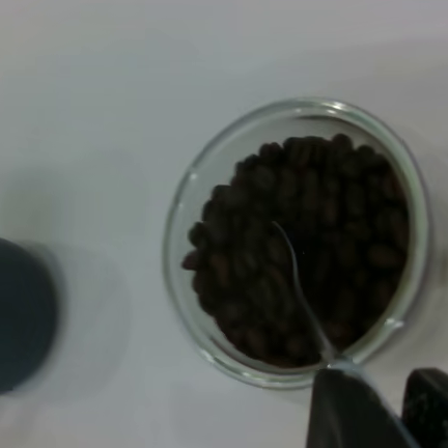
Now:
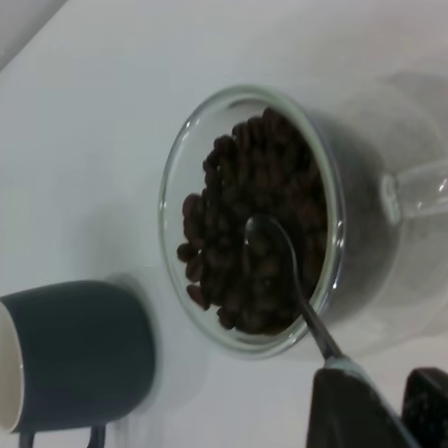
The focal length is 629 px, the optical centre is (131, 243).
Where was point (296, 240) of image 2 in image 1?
[338, 277]
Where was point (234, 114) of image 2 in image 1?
[300, 127]
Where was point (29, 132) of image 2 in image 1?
out of view
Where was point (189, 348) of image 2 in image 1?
[97, 344]
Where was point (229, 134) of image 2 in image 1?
[280, 144]
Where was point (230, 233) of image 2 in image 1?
[251, 247]
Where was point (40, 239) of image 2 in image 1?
out of view
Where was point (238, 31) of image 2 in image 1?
[262, 45]
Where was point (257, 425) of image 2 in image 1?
[155, 442]
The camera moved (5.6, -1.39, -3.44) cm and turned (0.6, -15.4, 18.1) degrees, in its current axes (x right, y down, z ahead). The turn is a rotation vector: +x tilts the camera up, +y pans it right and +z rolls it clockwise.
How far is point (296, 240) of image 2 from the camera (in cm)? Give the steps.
In image 1: (338, 277)
Lens distortion: small
Corrected for the turn = (338, 277) rotated by (-0.6, 15.4, -18.1) degrees = (548, 184)
Disparity in x = 548 − 296 = 252 px
Pixels from centre = 548 − 131 = 417 px
Depth = (focal length × move right − pixels from centre × move ahead) ÷ disparity = (629 × 5.6 − 417 × (-3.44)) ÷ 252 = (3522.4 − (-1434.48)) ÷ 252 = 4956.88 ÷ 252 = 19.7 cm
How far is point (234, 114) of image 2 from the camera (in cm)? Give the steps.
In image 1: (300, 127)
Lens distortion: small
Corrected for the turn = (300, 127) rotated by (-0.6, 15.4, -18.1) degrees = (446, 41)
Disparity in x = 446 − 234 = 212 px
Pixels from centre = 446 − 131 = 315 px
Depth = (focal length × move right − pixels from centre × move ahead) ÷ disparity = (629 × 5.6 − 315 × (-3.44)) ÷ 212 = (3522.4 − (-1083.6)) ÷ 212 = 4606 ÷ 212 = 21.7 cm
